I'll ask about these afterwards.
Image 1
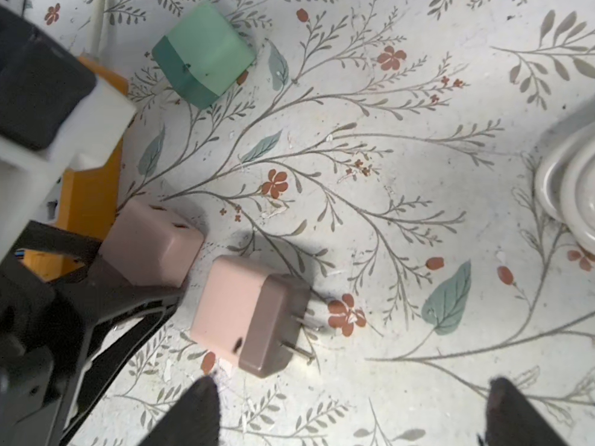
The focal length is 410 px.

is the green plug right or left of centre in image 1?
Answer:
Left
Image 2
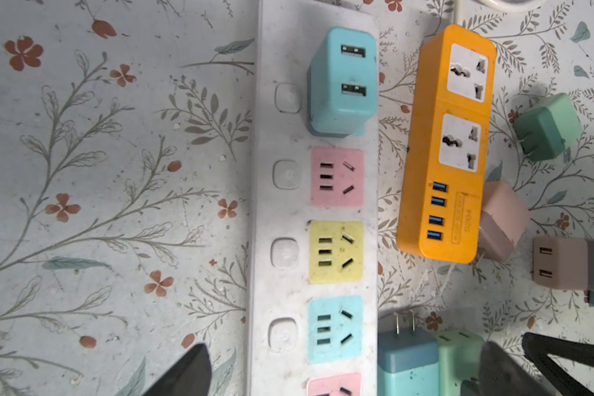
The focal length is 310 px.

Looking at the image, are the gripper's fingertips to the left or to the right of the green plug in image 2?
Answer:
Left
